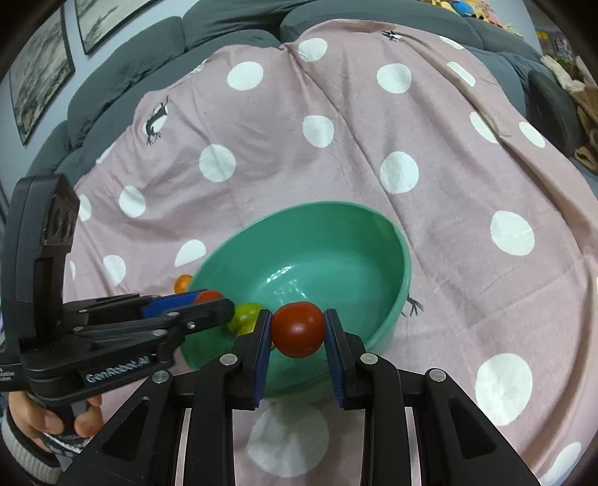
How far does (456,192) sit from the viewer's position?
25.0 centimetres

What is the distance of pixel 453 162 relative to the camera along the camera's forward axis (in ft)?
0.833

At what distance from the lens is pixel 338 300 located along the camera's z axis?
23.2 cm

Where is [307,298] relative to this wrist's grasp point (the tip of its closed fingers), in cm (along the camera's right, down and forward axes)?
(0.9, 0.9, 12.2)

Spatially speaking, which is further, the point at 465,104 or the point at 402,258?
the point at 465,104

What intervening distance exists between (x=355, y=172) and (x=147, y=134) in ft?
1.336

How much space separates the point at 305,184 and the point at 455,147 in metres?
0.261

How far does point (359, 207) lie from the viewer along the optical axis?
20.7cm

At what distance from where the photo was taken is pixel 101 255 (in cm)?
37.1

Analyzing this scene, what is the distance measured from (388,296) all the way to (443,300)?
68 millimetres

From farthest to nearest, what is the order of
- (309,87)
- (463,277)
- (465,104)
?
(309,87)
(465,104)
(463,277)

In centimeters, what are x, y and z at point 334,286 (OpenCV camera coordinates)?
(4.0, 3.2, 24.5)

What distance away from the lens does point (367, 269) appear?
0.233 metres

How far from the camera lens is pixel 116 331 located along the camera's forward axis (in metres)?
0.081

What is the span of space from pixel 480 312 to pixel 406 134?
0.276 meters

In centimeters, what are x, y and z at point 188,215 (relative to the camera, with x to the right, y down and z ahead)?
(-20.3, -7.6, 39.2)

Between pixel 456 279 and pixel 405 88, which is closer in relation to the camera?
pixel 456 279

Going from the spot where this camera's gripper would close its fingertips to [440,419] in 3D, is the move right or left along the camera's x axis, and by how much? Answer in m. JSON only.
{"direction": "right", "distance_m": 0.039}

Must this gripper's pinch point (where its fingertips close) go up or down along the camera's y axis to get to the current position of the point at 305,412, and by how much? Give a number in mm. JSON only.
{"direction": "down", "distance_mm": 88}

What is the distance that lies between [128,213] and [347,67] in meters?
0.508

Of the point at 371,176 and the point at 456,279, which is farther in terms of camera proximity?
the point at 371,176

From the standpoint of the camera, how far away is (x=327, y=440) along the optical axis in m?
0.129

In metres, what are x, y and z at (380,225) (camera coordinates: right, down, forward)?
(0.072, -0.027, 0.191)

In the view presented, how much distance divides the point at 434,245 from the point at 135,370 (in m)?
0.305

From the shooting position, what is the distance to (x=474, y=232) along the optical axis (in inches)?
8.72

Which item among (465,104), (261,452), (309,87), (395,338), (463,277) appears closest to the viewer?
(261,452)

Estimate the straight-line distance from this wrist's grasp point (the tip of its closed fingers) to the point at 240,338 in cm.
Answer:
4.5
